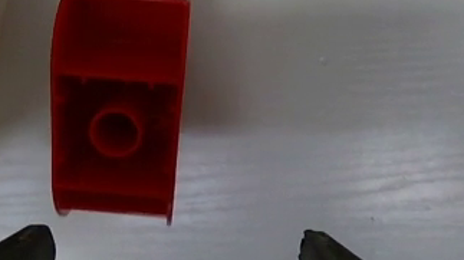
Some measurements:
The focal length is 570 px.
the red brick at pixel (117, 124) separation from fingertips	3.4 centimeters
